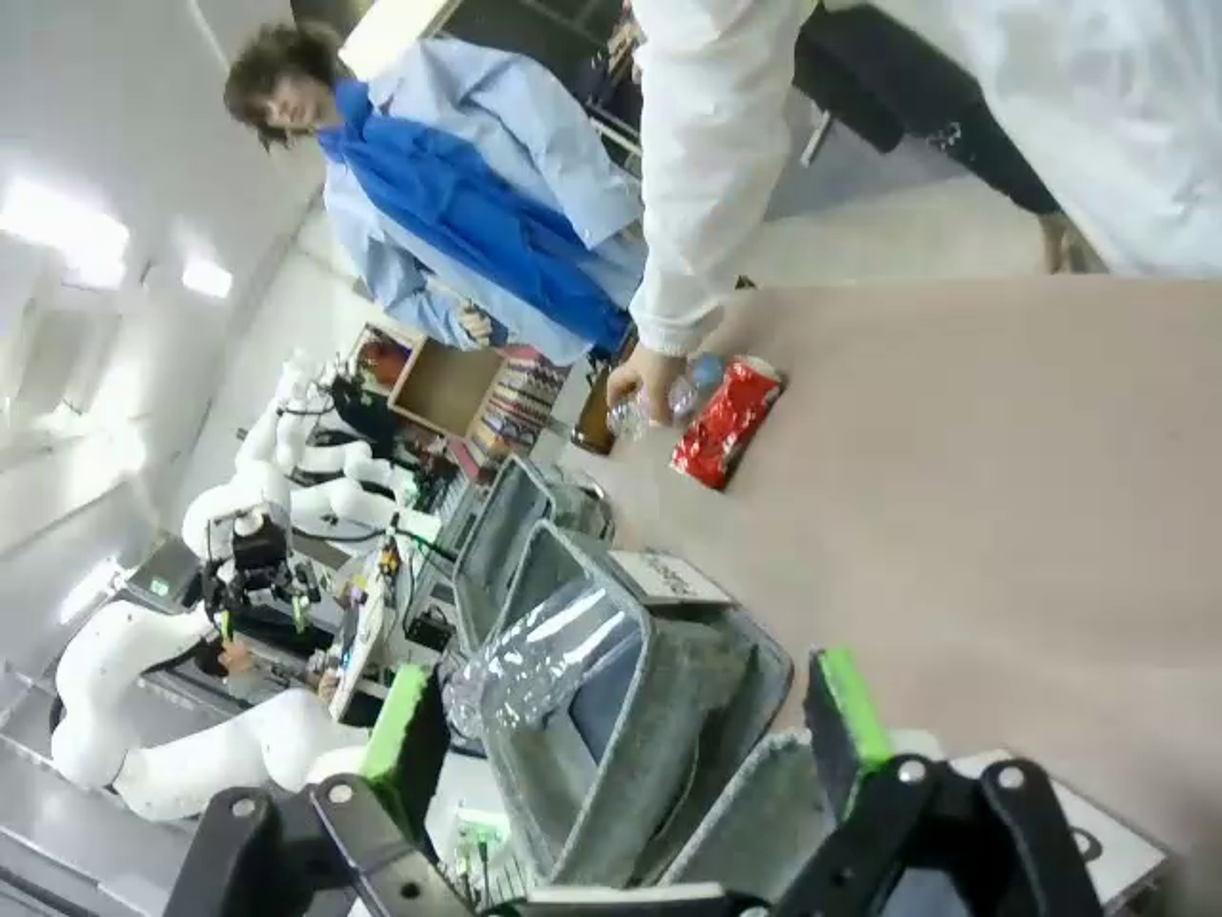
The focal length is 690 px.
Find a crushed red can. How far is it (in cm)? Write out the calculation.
Location: (711, 447)
Opposite edges: (694, 476), (763, 361)
Size in the image = √((763 - 694)² + (476 - 361)²) = 134 px
Actual size ≈ 12.1 cm
Depth = focal length × actual size / size in the image = 690 × 12.1 / 134 = 62.3 cm
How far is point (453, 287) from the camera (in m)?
1.193
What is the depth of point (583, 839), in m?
0.407
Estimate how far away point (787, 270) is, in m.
2.471
